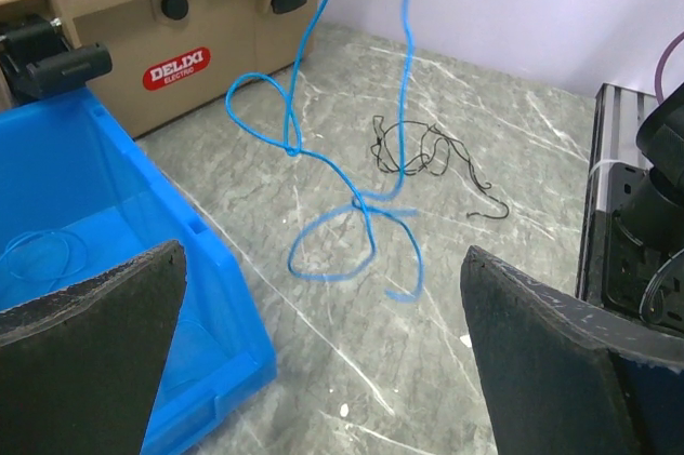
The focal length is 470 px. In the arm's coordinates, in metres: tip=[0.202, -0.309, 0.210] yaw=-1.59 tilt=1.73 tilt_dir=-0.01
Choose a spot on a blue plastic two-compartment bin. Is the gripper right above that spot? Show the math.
Blue plastic two-compartment bin: pixel (35, 179)
Spot straight below the gripper: below the image
Gap right in the image ≈ -0.216 m
Gap up in the image ≈ 0.167 m
Image right, in the arm's axes = (cos(yaw), sin(yaw)) = (cos(-1.59), sin(-1.59)) = (-0.019, -1.000)
Image up, in the arm's axes = (-sin(yaw), cos(yaw)) = (1.000, -0.019)
Move = gap right × image right + gap up × image up = -0.216 × (-0.019, -1.000) + 0.167 × (1.000, -0.019) = (0.171, 0.213) m
Goal = tip + move = (0.202, -0.309) + (0.171, 0.213) = (0.373, -0.096) m
Distance to move = √(0.171² + 0.213²) = 0.273 m
Lined up (within 0.02 m)? 0.273 ≥ 0.02, so no
